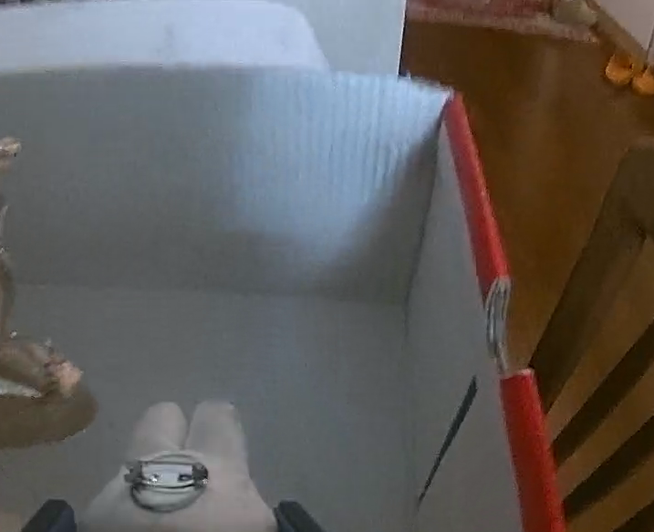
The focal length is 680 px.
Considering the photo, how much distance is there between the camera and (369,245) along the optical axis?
0.928 ft

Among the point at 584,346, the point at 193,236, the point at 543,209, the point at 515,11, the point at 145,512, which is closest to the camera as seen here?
the point at 145,512

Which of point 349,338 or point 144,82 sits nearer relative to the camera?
point 144,82

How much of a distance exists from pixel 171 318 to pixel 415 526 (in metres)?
0.14

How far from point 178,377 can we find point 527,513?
0.17 meters

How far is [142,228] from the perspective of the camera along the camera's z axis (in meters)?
0.28

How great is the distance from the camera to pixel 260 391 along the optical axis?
265mm

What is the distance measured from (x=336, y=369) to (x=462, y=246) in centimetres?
9.6

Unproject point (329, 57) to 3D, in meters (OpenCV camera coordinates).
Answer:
(0.019, -0.431, 1.363)

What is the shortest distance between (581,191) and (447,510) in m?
1.71

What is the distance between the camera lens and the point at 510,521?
0.454 ft

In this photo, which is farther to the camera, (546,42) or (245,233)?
(546,42)

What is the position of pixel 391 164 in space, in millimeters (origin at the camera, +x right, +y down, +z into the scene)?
(25, -38, 256)

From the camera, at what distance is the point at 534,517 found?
0.421 feet

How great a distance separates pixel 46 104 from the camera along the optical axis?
0.23 meters

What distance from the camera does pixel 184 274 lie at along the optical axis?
0.959ft

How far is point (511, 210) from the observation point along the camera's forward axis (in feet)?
5.39

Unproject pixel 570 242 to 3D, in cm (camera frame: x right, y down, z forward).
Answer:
(60.0, -7.1, 159.2)

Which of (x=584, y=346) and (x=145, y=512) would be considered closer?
(x=145, y=512)

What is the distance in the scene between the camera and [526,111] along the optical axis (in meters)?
2.00

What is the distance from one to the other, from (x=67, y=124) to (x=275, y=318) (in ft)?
0.39

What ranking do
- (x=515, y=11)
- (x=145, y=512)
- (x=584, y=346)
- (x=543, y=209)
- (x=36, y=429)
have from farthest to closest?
(x=515, y=11)
(x=543, y=209)
(x=584, y=346)
(x=36, y=429)
(x=145, y=512)

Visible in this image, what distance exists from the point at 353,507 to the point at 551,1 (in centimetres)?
276.8
